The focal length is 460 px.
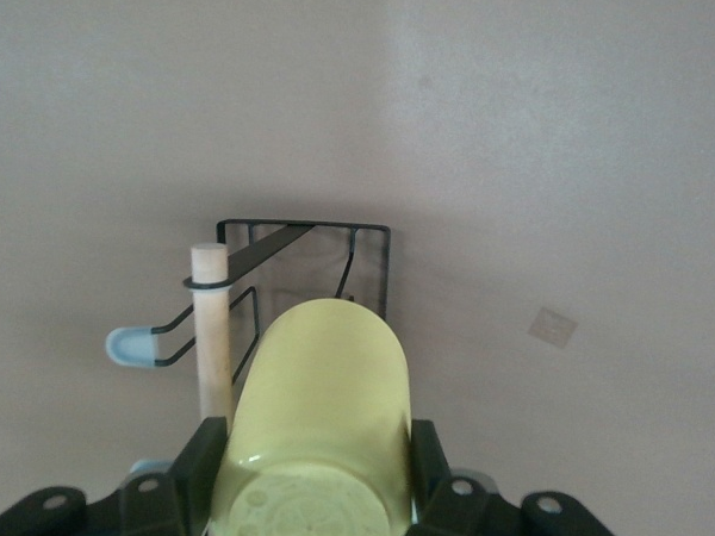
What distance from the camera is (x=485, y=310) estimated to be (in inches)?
13.71

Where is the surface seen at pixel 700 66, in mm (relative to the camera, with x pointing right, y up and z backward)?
(219, 129, -296)

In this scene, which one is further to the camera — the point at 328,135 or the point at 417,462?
the point at 328,135

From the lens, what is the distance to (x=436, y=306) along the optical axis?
353 millimetres

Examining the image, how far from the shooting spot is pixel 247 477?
0.118 m

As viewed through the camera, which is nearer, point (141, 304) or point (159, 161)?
point (159, 161)

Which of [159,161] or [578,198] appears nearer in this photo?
[578,198]

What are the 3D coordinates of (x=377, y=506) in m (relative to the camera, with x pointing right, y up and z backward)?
(0.005, -0.062, -0.118)

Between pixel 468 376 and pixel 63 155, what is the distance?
0.365 m

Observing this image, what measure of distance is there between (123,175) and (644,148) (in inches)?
14.95

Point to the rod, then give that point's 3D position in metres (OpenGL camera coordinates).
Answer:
(212, 331), at (-0.060, -0.026, -0.188)

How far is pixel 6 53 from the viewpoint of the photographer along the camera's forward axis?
0.347 metres

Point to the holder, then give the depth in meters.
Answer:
[267, 248], 0.256 meters

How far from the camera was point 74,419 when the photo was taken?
16.38 inches

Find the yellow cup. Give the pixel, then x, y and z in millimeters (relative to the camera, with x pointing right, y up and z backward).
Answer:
(319, 438), at (-10, -44, -118)

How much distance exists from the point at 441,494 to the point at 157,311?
33.1 centimetres

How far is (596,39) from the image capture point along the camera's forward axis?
0.984ft

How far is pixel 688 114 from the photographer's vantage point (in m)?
0.303

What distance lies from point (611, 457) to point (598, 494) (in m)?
0.035

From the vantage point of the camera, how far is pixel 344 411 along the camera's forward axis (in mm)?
128
